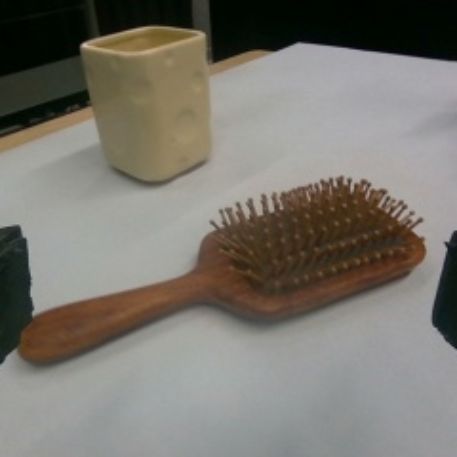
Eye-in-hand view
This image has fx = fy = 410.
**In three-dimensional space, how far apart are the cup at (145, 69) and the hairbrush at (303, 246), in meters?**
0.172 m

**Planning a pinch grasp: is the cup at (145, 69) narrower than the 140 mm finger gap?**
yep

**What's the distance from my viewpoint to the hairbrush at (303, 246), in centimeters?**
23.9 cm

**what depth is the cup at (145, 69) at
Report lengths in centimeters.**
30.1 cm

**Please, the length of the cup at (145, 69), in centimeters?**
13.7 cm

